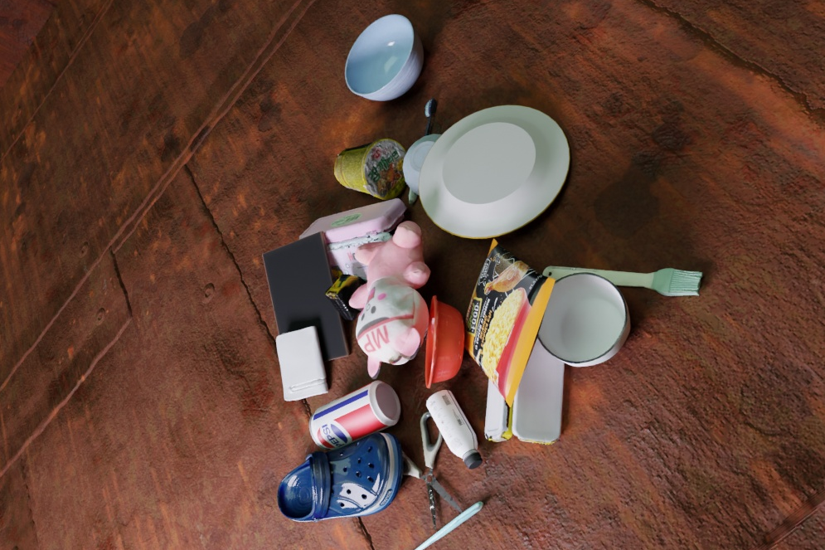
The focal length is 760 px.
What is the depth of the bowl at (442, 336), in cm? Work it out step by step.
Opposite edges: (436, 296), (429, 388)
Real size ≈ 12.9 cm
Size in pixels = √((436 - 429)² + (388 - 296)²) = 92 px
Distance from the camera = focal length × real size / size in pixels = 760 × 12.9 / 92 = 106.6 cm
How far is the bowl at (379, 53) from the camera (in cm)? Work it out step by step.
Opposite edges: (386, 15), (386, 101)
Real size ≈ 14.9 cm
Size in pixels = 101 - 15 = 86 px
Distance from the camera = focal length × real size / size in pixels = 760 × 14.9 / 86 = 131.7 cm
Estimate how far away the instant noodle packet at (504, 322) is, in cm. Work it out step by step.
Opposite edges: (551, 277), (505, 403)
Real size ≈ 17.2 cm
Size in pixels = √((551 - 505)² + (403 - 277)²) = 134 px
Distance from the camera = focal length × real size / size in pixels = 760 × 17.2 / 134 = 97.6 cm
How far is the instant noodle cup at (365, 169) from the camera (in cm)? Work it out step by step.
Opposite edges: (333, 169), (402, 169)
Real size ≈ 11.5 cm
Size in pixels = 402 - 333 = 69 px
Distance from the camera = focal length × real size / size in pixels = 760 × 11.5 / 69 = 126.7 cm
